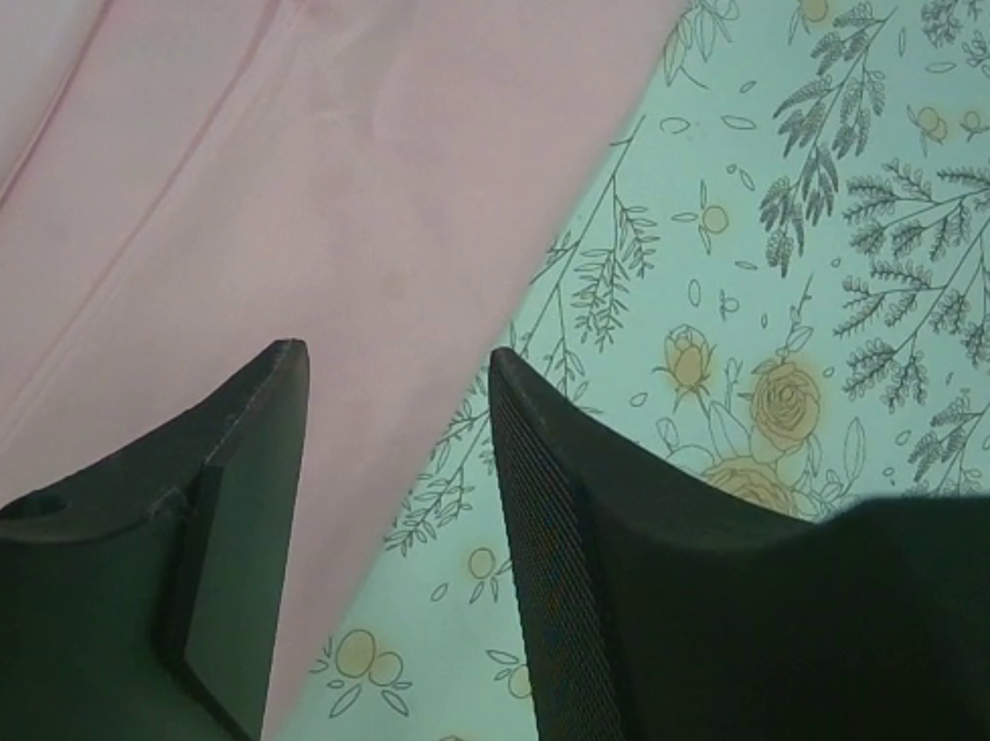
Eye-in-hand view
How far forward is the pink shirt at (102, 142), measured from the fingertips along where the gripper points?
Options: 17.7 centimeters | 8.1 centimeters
8.1 centimeters
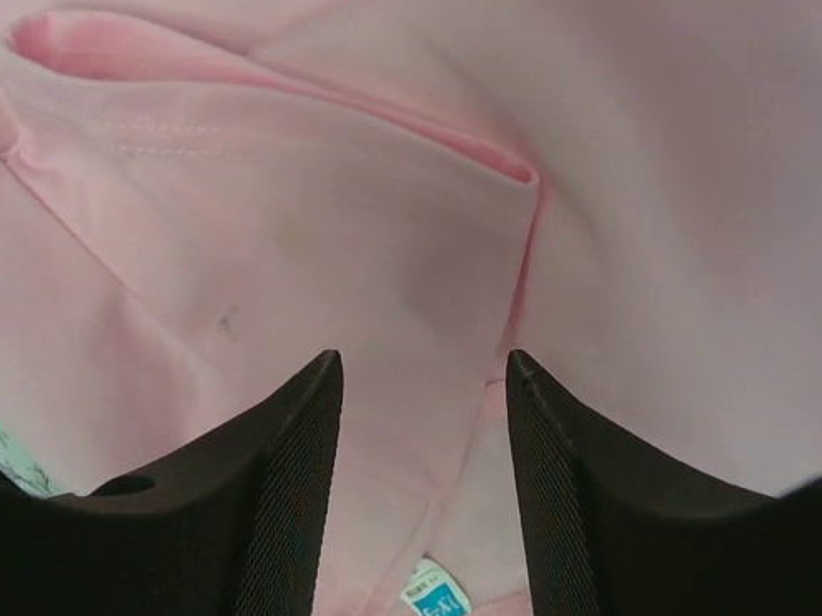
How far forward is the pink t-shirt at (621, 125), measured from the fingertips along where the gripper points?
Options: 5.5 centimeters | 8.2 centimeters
5.5 centimeters
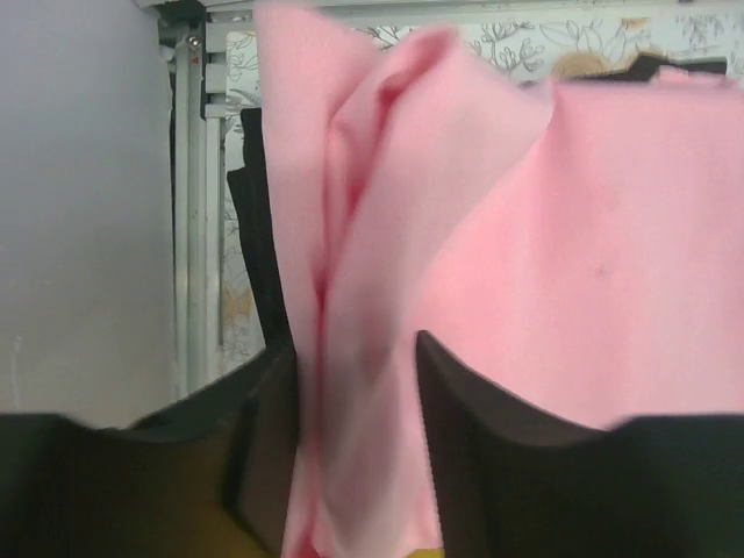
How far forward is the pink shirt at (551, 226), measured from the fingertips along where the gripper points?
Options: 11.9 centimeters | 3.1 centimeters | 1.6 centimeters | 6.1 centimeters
6.1 centimeters
